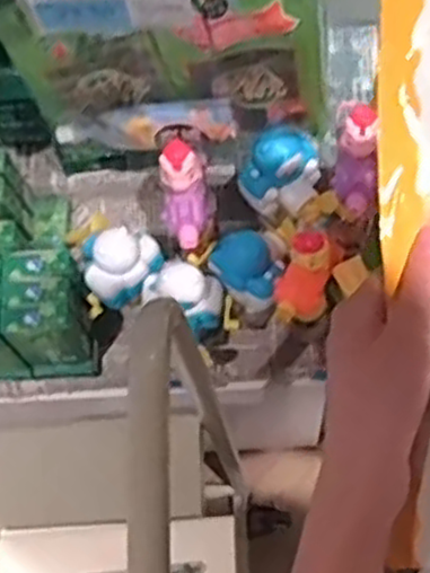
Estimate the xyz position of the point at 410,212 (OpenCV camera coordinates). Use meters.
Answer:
(0.088, -0.033, 0.367)

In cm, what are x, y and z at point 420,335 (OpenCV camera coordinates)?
(8.7, 2.1, 33.9)

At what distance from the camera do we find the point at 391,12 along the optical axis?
1.173 ft

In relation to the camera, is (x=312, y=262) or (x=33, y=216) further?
(x=33, y=216)

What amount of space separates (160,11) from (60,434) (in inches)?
21.87

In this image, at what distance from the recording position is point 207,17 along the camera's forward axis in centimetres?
69.9

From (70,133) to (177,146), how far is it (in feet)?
0.370

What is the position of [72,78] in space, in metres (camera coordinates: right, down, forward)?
(-0.129, -0.187, 0.775)

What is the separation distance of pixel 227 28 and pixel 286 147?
180mm

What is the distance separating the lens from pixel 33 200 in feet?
3.292

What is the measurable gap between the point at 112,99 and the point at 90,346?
31.5 centimetres

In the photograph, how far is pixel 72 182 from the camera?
1023mm

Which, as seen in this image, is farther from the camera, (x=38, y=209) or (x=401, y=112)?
(x=38, y=209)

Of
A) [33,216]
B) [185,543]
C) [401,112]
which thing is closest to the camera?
[401,112]

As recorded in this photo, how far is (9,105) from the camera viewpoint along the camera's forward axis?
969mm

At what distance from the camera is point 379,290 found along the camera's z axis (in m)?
0.365

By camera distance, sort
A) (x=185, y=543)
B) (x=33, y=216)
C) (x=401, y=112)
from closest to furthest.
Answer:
(x=401, y=112) → (x=185, y=543) → (x=33, y=216)

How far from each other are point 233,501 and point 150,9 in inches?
37.60

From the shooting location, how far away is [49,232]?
3.294 feet

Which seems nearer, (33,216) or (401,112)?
(401,112)

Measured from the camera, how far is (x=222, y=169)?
1011 mm

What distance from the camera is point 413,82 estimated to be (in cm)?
36.1

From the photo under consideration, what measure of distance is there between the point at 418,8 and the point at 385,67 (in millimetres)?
26
